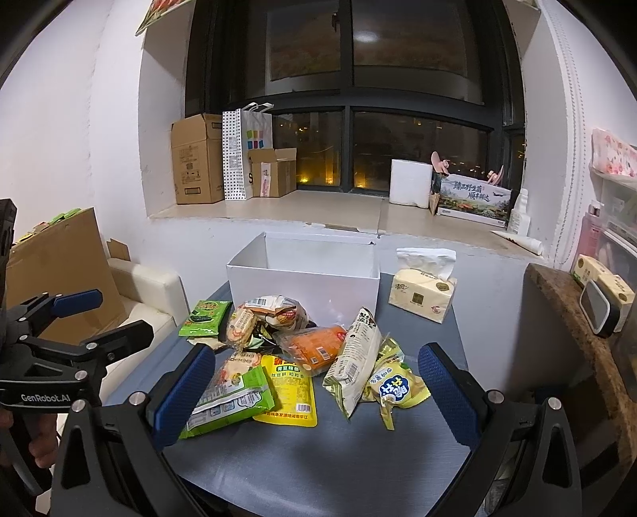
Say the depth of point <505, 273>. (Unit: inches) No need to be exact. Point <505, 273> sits about 21 in away.
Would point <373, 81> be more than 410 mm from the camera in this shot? Yes.
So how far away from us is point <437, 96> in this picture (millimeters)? 757 mm or so.
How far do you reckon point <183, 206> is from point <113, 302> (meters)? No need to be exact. Around 0.52 m.
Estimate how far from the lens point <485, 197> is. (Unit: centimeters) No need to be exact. The depth is 72 cm.
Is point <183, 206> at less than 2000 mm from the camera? Yes.
